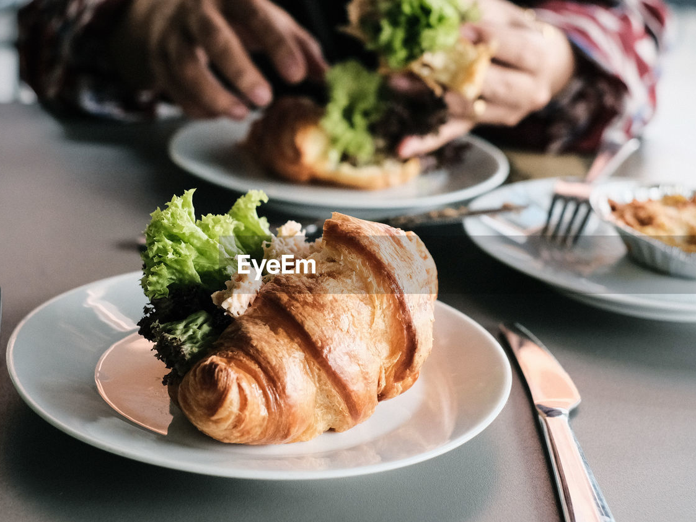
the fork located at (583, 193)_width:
2.8 cm
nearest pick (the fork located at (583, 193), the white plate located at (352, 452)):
the white plate
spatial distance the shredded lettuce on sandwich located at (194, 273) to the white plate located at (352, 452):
10.5 cm
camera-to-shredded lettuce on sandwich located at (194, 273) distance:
46.1 cm
